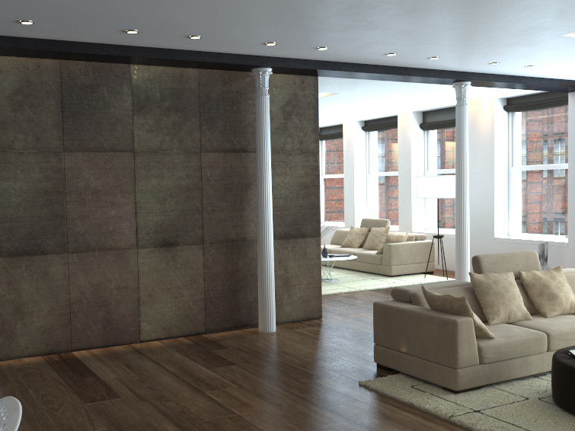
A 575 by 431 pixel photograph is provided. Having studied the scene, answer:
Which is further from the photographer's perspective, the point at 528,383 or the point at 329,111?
the point at 329,111

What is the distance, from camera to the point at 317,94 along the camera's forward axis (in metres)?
8.06

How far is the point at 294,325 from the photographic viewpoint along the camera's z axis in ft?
25.7

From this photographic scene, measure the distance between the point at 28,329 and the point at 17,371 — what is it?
1.87ft

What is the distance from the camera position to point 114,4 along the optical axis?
501 cm

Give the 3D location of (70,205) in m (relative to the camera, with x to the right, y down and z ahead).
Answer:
(-2.16, -0.10, 6.60)

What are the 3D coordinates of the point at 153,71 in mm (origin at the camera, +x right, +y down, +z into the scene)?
(-1401, -1500, 7011)

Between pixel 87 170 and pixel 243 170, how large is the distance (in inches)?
69.4

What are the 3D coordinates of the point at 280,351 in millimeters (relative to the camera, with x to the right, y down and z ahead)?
(-68, 1330, 6594)

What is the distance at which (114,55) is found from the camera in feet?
20.9

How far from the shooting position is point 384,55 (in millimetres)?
7381

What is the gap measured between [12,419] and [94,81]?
4934 millimetres

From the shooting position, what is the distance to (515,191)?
11.6 metres

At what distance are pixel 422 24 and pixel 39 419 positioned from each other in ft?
14.7

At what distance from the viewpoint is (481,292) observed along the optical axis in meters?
5.96

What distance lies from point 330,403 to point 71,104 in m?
3.84

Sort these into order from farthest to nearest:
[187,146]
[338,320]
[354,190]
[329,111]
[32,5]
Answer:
[354,190] → [329,111] → [338,320] → [187,146] → [32,5]

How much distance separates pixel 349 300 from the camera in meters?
9.48

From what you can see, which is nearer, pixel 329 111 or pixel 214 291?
pixel 214 291

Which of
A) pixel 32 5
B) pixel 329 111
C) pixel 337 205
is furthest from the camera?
pixel 337 205

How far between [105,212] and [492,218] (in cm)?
715

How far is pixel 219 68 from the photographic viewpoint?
7.29 metres
